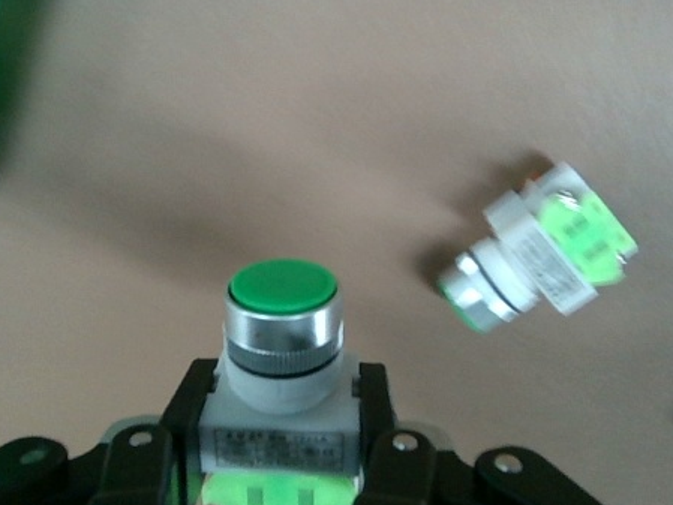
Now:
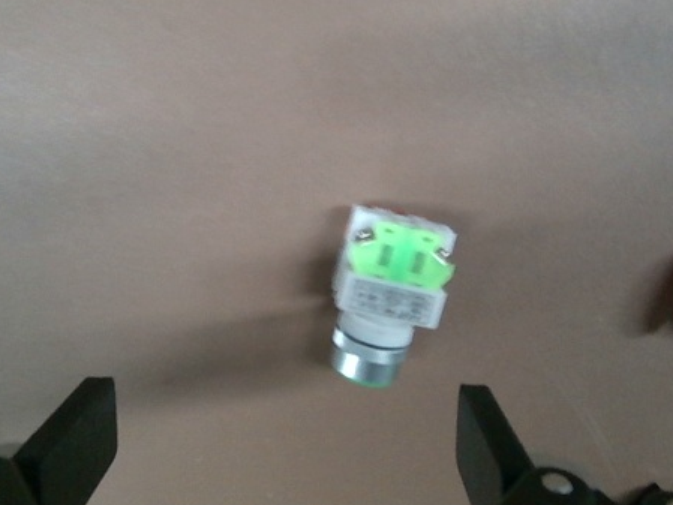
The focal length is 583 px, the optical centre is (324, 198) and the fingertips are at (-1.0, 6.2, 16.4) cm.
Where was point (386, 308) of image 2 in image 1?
[538, 270]
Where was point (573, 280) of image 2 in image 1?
out of view
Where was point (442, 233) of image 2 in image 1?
[632, 241]
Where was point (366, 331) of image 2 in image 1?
[502, 276]
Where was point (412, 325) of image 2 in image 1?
[544, 299]
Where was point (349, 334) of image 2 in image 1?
[484, 269]
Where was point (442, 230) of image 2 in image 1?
[631, 238]
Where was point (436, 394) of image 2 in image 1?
[498, 365]
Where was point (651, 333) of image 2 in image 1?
out of view
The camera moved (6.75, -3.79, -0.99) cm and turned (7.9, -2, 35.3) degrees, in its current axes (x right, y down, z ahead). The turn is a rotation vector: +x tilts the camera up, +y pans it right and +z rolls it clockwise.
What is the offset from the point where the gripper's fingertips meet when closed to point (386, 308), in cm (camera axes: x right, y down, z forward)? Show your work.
Match in image 1: (538, 270)
Lens distortion: small
With the camera's turn undone = (538, 270) rotated by (-7.9, 2, -35.3) degrees = (589, 202)
Parallax in x = 589 − 386 = 203 px
Pixels from centre = 589 − 324 = 265 px
Depth = (focal length × move right − pixels from centre × move ahead) ÷ parallax = (583 × 6.75 − 265 × (-0.99)) ÷ 203 = (3935.25 − (-262.35)) ÷ 203 = 4197.6 ÷ 203 = 20.7 cm
Right of the camera = (x − centre x) × depth ÷ focal length = (386 − 324) × 20.7 ÷ 583 = 2.2 cm
Down from the camera = (y − centre y) × depth ÷ focal length = (308 − 198) × 20.7 ÷ 583 = 3.9 cm
Offset = (right, down, depth) − fingertips = (2.2, 3.9, 20.7) − (-1.0, 6.2, 16.4) = (3.2, -2.3, 4.3) cm
Would closing now pinch that exact spot? no
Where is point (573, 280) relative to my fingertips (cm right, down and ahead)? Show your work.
Match in image 1: out of view, so can't triangulate
Depth ≈ 23.5 cm
Right of the camera = (x − centre x) × depth ÷ focal length = (573 − 324) × 23.5 ÷ 583 = 10.0 cm
Down from the camera = (y − centre y) × depth ÷ focal length = (280 − 198) × 23.5 ÷ 583 = 3.3 cm
Offset = (right, down, depth) − fingertips = (10.0, 3.3, 23.5) − (-1.0, 6.2, 16.4) = (11.0, -2.9, 7.1) cm
Would closing now pinch that exact spot? no
